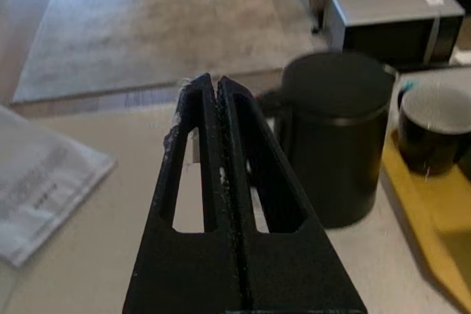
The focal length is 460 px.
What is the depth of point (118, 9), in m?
2.64
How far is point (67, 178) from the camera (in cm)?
69.1
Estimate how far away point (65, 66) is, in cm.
229.0
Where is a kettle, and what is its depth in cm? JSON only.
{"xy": [326, 107], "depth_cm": 47.1}
